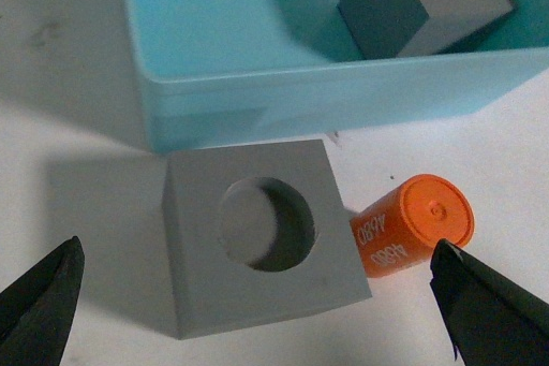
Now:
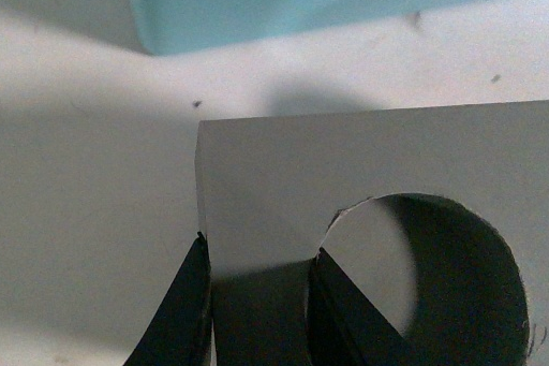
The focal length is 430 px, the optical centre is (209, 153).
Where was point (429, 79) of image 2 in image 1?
[344, 176]
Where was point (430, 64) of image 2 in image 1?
[345, 166]
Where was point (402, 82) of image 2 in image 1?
hidden
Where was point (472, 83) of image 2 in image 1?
[375, 180]
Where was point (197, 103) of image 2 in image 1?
hidden
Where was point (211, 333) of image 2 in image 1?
on the gripper
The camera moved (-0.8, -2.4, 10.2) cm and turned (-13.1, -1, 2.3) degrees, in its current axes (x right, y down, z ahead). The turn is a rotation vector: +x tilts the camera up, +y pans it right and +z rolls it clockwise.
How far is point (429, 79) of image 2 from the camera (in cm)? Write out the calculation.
Same point in image 1: (344, 176)
Lens distortion: small
Without the rotation = (344, 176) rotated by (13.1, 1, -2.3) degrees = (353, 71)
Disparity in x = 353 - 429 = -76 px
Pixels from centre = 353 - 209 = 144 px
Depth = (focal length × move right - pixels from centre × move ahead) / disparity = (430 × (-0.8) - 144 × 10.2) / (-76) = (-344 - 1468.8) / (-76) = -1812.8 / (-76) = 23.9 cm
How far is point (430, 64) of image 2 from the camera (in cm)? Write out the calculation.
Same point in image 1: (345, 166)
Lens distortion: small
Without the rotation = (345, 166) rotated by (13.1, 1, -2.3) degrees = (355, 61)
Disparity in x = 355 - 430 = -75 px
Pixels from centre = 355 - 209 = 146 px
Depth = (focal length × move right - pixels from centre × move ahead) / disparity = (430 × (-0.8) - 146 × 10.2) / (-75) = (-344 - 1489.2) / (-75) = -1833.2 / (-75) = 24.4 cm
